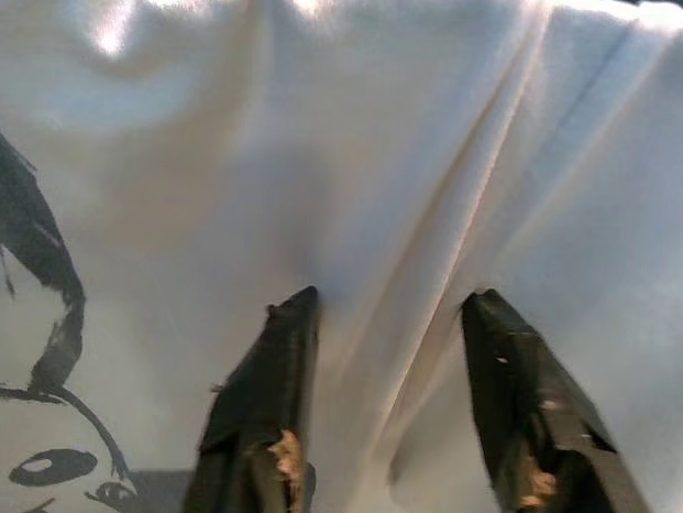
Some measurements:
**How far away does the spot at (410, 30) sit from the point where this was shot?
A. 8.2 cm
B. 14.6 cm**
A.

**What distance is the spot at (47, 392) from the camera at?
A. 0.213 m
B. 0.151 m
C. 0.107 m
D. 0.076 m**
B.

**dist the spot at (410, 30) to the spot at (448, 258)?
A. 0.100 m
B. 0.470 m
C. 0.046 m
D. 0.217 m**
C.

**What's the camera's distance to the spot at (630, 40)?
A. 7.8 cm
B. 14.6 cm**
A.

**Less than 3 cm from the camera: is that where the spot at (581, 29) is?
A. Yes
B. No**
B.

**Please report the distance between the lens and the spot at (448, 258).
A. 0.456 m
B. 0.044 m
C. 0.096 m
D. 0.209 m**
C.

